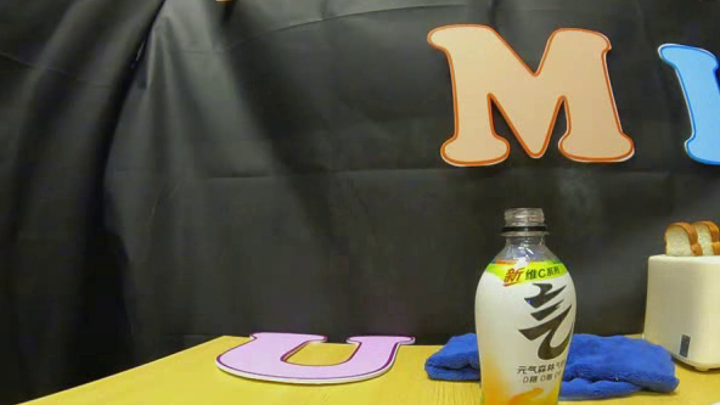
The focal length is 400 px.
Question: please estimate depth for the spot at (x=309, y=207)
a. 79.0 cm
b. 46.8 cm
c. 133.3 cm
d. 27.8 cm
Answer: a

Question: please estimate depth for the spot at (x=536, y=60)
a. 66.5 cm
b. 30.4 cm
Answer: a

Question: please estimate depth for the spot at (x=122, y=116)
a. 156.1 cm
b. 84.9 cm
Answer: b

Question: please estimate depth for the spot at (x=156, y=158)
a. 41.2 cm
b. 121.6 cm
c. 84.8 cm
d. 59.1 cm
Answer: c

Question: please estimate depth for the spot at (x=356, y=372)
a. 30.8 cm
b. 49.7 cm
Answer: b

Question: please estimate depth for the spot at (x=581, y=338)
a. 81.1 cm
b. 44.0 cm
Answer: b

